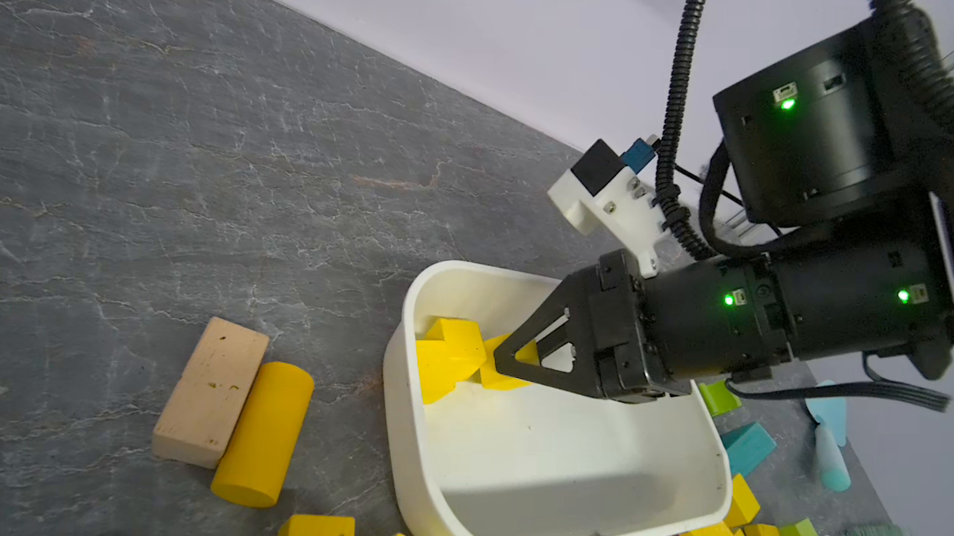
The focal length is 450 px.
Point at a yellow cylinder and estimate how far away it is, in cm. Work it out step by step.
Location: (265, 432)
Opposite edges: (236, 424), (295, 446)
Size in the image = √((295 − 236)² + (446 − 424)²) = 63 px
Real size ≈ 2.9 cm
Depth = focal length × real size ÷ size in the image = 450 × 2.9 ÷ 63 = 20.7 cm
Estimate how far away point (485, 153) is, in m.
0.494
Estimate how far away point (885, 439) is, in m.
0.597
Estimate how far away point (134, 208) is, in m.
0.262
